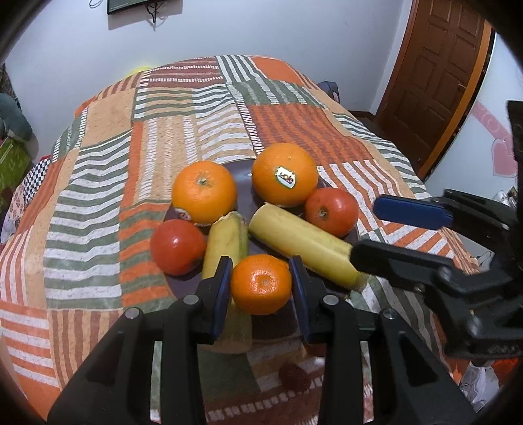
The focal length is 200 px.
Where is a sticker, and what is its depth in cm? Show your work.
Location: (286, 176)
Edges: (275, 172), (295, 182)
Size in pixels = √((295 - 275)² + (182 - 172)²) = 22 px
Actual size ≈ 2.0 cm
Distance from the camera = focal length · actual size / size in pixels = 200 · 2.0 / 22 = 18.2 cm
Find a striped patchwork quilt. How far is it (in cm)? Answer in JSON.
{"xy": [108, 191], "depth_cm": 22.1}
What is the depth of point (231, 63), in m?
0.438
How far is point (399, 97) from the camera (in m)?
1.394
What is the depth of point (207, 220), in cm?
17.2
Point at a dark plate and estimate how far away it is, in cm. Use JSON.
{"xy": [280, 325], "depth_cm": 14.1}
